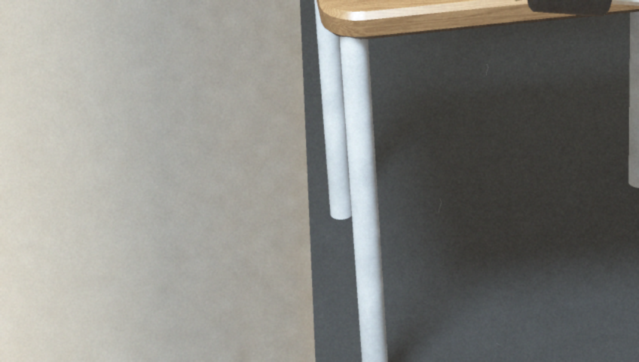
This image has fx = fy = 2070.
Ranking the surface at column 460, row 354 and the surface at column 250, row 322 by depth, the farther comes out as the surface at column 460, row 354.
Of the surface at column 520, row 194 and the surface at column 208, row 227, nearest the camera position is the surface at column 208, row 227.
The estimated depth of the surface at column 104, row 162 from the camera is 38.8 centimetres.
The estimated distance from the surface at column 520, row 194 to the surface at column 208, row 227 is 223.1 centimetres.
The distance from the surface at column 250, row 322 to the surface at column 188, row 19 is 6.9 centimetres.
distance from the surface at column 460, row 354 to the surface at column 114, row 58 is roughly 196.0 centimetres
